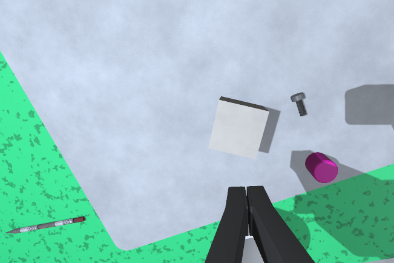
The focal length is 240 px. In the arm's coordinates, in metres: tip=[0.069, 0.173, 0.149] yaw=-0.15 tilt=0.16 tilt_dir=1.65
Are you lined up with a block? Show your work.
Block: at (238, 127)
Spot straight below the gripper: (239, 143)
Gap right in the image ≈ -0.001 m
Gap up in the image ≈ 0.017 m
Image right, in the arm's axes = (cos(yaw), sin(yaw)) = (cos(-0.15), sin(-0.15)) = (0.989, -0.149)
Image up, in the arm's axes = (-sin(yaw), cos(yaw)) = (0.149, 0.989)
Move = gap right · image right + gap up · image up = -0.001 · (0.989, -0.149) + 0.017 · (0.149, 0.989) = (0.002, 0.017) m
Goal = tip + move = (0.069, 0.173) + (0.002, 0.017) = (0.071, 0.190) m
Distance to move = √(0.002² + 0.017²) = 0.017 m
Lined up (within 0.02 m)? 0.017 < 0.02, so yes
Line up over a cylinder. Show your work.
Cylinder: at (321, 167)
Spot straight below the gripper: (239, 143)
Gap right in the image ≈ 0.094 m
Gap up in the image ≈ -0.037 m
Image right, in the arm's axes = (cos(yaw), sin(yaw)) = (cos(-0.15), sin(-0.15)) = (0.989, -0.149)
Image up, in the arm's axes = (-sin(yaw), cos(yaw)) = (0.149, 0.989)
Move = gap right · image right + gap up · image up = 0.094 · (0.989, -0.149) + (-0.037) · (0.149, 0.989) = (0.087, -0.051) m
Goal = tip + move = (0.069, 0.173) + (0.087, -0.051) = (0.156, 0.122) m
Distance to move = √(0.087² + (-0.051)²) = 0.101 m
Lined up already (within 0.02 m)? 0.101 ≥ 0.02, so no
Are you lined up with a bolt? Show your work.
Bolt: at (299, 102)
Spot straight below the gripper: (239, 143)
Gap right in the image ≈ 0.072 m
Gap up in the image ≈ 0.035 m
Image right, in the arm's axes = (cos(yaw), sin(yaw)) = (cos(-0.15), sin(-0.15)) = (0.989, -0.149)
Image up, in the arm's axes = (-sin(yaw), cos(yaw)) = (0.149, 0.989)
Move = gap right · image right + gap up · image up = 0.072 · (0.989, -0.149) + 0.035 · (0.149, 0.989) = (0.076, 0.024) m
Goal = tip + move = (0.069, 0.173) + (0.076, 0.024) = (0.145, 0.197) m
Distance to move = √(0.076² + 0.024²) = 0.080 m
Lined up (within 0.02 m)? 0.080 ≥ 0.02, so no
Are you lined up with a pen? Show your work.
Pen: at (47, 225)
Spot straight below the gripper: (239, 143)
Gap right in the image ≈ -0.279 m
Gap up in the image ≈ -0.127 m
Image right, in the arm's axes = (cos(yaw), sin(yaw)) = (cos(-0.15), sin(-0.15)) = (0.989, -0.149)
Image up, in the arm's axes = (-sin(yaw), cos(yaw)) = (0.149, 0.989)
Move = gap right · image right + gap up · image up = -0.279 · (0.989, -0.149) + (-0.127) · (0.149, 0.989) = (-0.295, -0.084) m
Goal = tip + move = (0.069, 0.173) + (-0.295, -0.084) = (-0.226, 0.089) m
Distance to move = √((-0.295)² + (-0.084)²) = 0.307 m
Lined up (within 0.02 m)? 0.307 ≥ 0.02, so no
